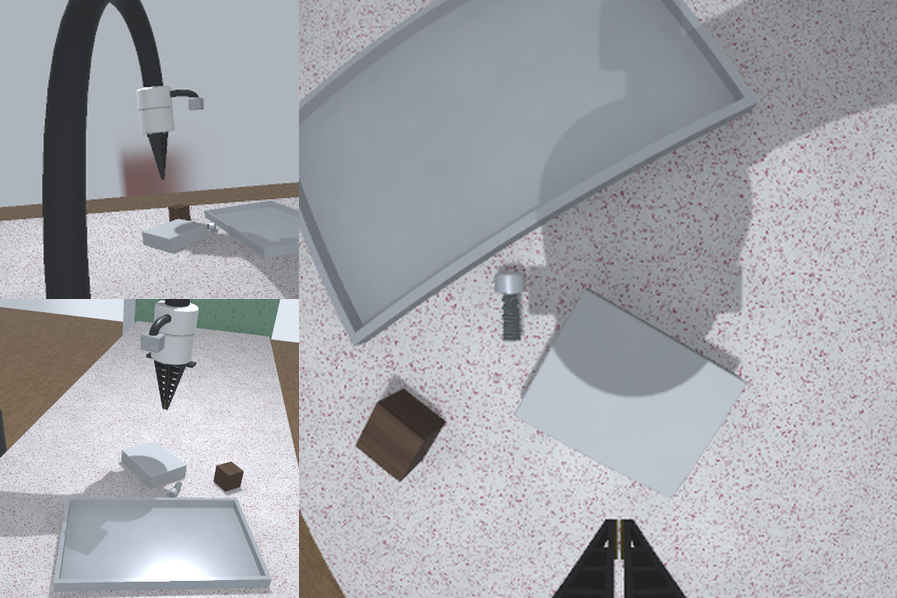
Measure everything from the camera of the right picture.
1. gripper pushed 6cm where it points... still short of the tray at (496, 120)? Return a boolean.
true
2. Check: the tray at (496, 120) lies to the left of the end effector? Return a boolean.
true
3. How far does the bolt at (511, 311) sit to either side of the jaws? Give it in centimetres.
Something like 6.3cm left.
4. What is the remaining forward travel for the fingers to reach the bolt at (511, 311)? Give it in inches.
Approximately 4.6in.
